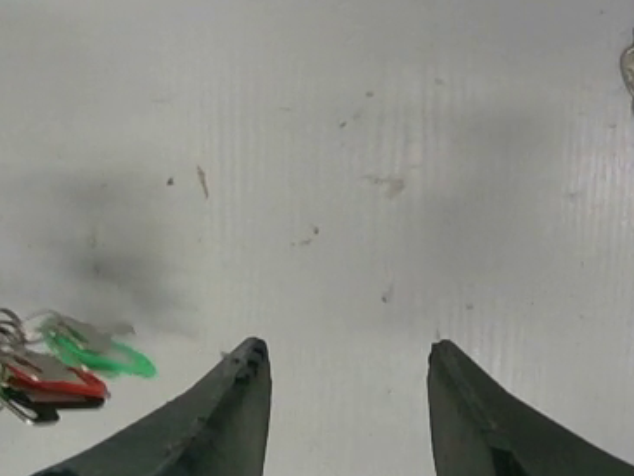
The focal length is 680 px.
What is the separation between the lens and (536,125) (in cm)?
26.5

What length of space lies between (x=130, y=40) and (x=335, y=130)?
0.334ft

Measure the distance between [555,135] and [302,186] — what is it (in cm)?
10.7

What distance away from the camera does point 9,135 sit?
1.104 ft

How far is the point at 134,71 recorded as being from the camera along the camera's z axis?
1.021 ft

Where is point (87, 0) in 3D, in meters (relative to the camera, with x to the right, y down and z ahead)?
(-0.102, -0.106, 0.312)

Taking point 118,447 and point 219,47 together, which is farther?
point 219,47

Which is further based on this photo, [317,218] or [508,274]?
[317,218]

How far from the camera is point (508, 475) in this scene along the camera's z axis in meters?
0.08

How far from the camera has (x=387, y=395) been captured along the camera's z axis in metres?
0.30

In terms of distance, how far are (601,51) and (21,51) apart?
25.7 centimetres

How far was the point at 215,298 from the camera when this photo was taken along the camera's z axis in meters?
0.32

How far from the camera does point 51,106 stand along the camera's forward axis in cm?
32.7

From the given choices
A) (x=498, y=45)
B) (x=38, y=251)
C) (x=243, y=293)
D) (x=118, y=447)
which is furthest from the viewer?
(x=38, y=251)

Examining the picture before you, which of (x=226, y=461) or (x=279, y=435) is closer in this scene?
(x=226, y=461)

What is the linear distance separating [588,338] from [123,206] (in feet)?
0.71

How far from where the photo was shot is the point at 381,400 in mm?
305

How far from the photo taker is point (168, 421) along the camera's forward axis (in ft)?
0.32

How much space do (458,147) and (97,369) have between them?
200 millimetres

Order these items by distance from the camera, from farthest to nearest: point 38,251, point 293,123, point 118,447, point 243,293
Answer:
point 38,251 > point 243,293 > point 293,123 > point 118,447

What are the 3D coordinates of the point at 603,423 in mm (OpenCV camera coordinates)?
(123, 79, 277)

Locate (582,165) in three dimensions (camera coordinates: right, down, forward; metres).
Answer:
(0.105, -0.029, 0.262)
